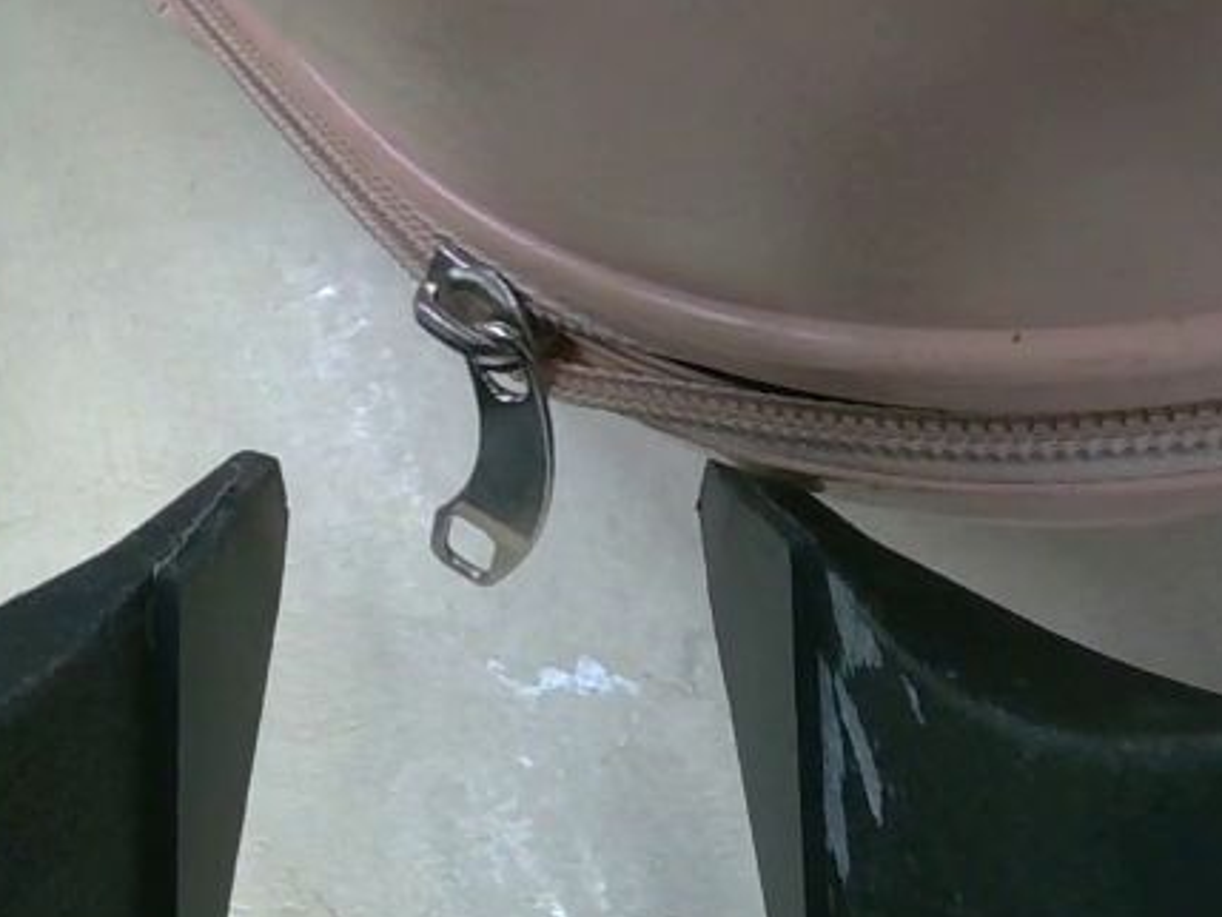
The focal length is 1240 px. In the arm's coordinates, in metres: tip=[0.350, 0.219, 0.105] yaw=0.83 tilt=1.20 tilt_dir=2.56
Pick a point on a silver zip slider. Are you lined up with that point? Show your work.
Silver zip slider: at (465, 308)
Spot straight below the gripper: (686, 589)
Error right in the image ≈ 0.011 m (measured parallel to the ground, though from here the point appears left of the landing spot)
Error up in the image ≈ 0.013 m
Image right, in the arm's axes = (cos(yaw), sin(yaw)) = (cos(0.83), sin(0.83)) = (0.675, 0.738)
Image up, in the arm's axes = (-sin(yaw), cos(yaw)) = (-0.738, 0.675)
Move = error right * image right + error up * image up = 0.011 * (0.675, 0.738) + 0.013 * (-0.738, 0.675) = (-0.002, 0.017) m
Goal = tip + move = (0.350, 0.219) + (-0.002, 0.017) = (0.348, 0.236) m
Length of the move = sqrt((-0.002)^2 + 0.017^2) = 0.017 m
Lined up (within 0.02 m)? 0.017 < 0.02, so yes
